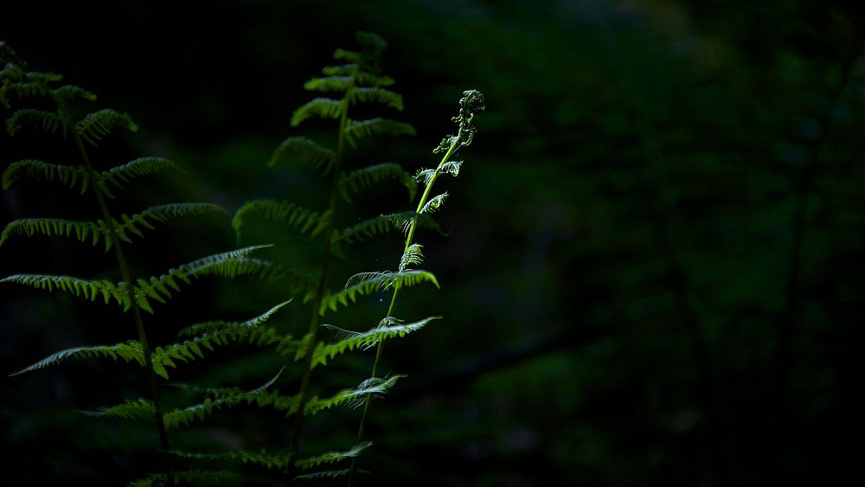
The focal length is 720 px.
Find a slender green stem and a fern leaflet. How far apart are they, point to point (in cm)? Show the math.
Slender green stem: pixel (323, 280), depth: about 57.7 cm
Fern leaflet: pixel (89, 352), depth: about 61.3 cm
Gap across the image: about 21.3 cm
Depth gap = 61.3 - 57.7 = 3.6 cm
Total distance = sqrt(gap across the image^2 + depth gap^2) = sqrt(21.3^2 + 3.6^2) = 21.6 cm
